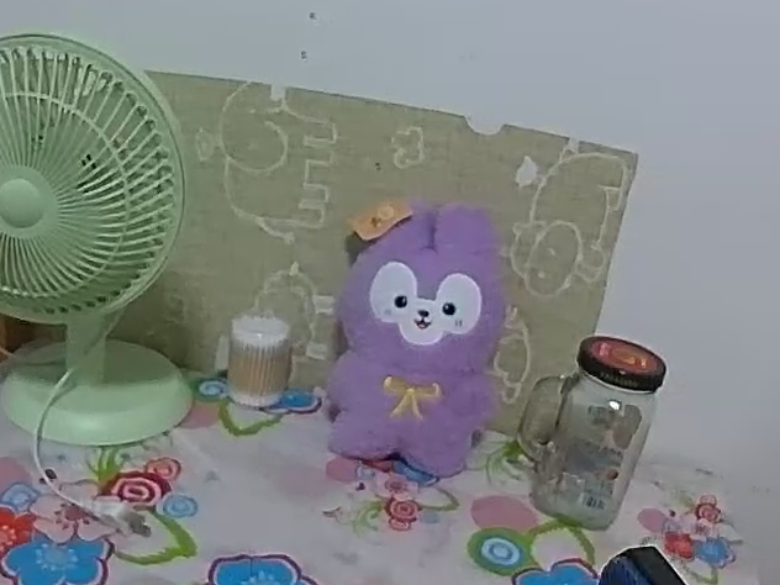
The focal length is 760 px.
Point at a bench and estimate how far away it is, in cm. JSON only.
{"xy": [695, 480], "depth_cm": 64.6}
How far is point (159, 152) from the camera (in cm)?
49.2
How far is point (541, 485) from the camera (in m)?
0.581
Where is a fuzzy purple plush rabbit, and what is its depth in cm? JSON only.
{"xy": [416, 344], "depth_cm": 59.6}
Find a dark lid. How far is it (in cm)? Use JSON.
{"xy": [622, 364], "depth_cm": 52.7}
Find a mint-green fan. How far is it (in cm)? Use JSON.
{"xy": [46, 233], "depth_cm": 49.7}
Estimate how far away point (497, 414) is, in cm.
70.2
